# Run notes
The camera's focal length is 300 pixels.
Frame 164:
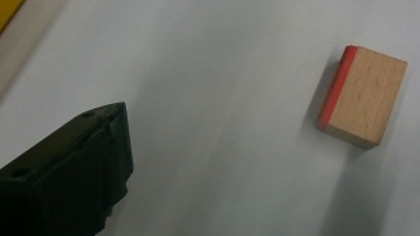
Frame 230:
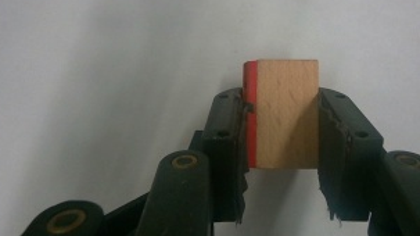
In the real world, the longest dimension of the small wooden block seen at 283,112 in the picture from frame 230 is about 3 centimetres.
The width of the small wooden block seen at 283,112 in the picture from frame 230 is 2 centimetres.
